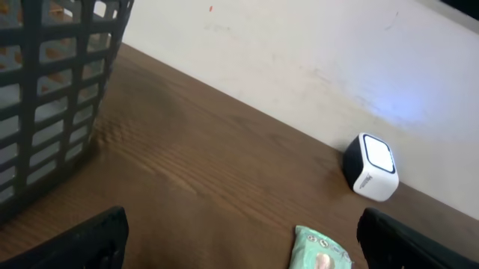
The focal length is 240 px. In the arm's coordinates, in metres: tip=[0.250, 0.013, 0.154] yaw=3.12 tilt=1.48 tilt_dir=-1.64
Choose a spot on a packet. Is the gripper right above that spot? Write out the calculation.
Packet: at (318, 253)
Spot straight below the gripper: below the image
Error right in the image ≈ 0.163 m
Error up in the image ≈ 0.106 m
Image right, in the arm's axes = (cos(yaw), sin(yaw)) = (cos(3.12), sin(3.12)) = (-1.000, 0.022)
Image up, in the arm's axes = (-sin(yaw), cos(yaw)) = (-0.022, -1.000)
Move = error right × image right + error up × image up = 0.163 × (-1.000, 0.022) + 0.106 × (-0.022, -1.000) = (-0.165, -0.102) m
New position = tip + move = (0.250, 0.013) + (-0.165, -0.102) = (0.085, -0.089) m
Length of the move = √((-0.165)² + (-0.102)²) = 0.194 m
Lined up (within 0.02 m)? 0.194 ≥ 0.02, so no
